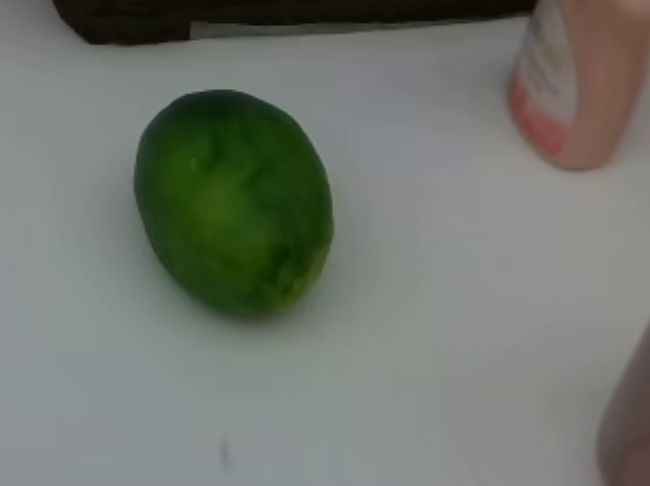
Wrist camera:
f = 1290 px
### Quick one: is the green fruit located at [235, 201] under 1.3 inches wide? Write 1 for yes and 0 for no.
0

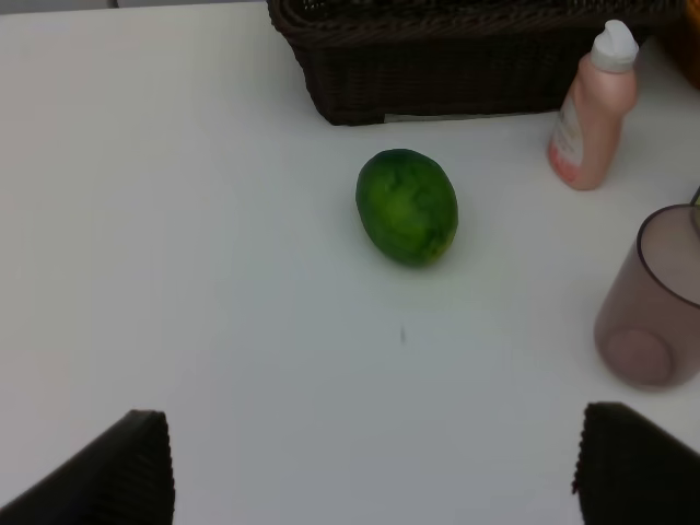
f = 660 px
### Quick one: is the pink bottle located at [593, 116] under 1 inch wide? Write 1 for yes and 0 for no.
0

